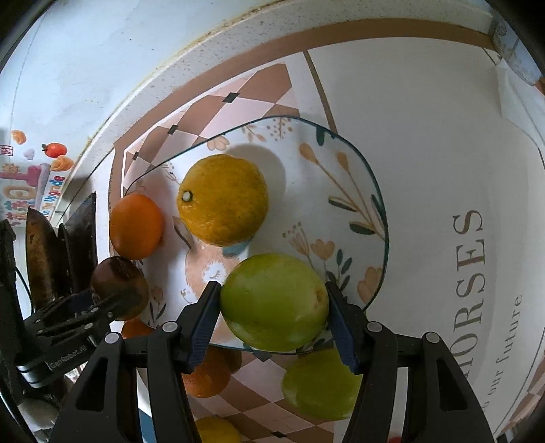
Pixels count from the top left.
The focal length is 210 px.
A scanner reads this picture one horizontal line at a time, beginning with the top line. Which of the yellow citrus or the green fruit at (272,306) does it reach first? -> The yellow citrus.
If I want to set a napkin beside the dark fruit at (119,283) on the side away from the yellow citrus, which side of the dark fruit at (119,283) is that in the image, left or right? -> Left.
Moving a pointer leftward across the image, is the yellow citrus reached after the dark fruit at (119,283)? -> No.
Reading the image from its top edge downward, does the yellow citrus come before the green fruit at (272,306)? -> Yes.
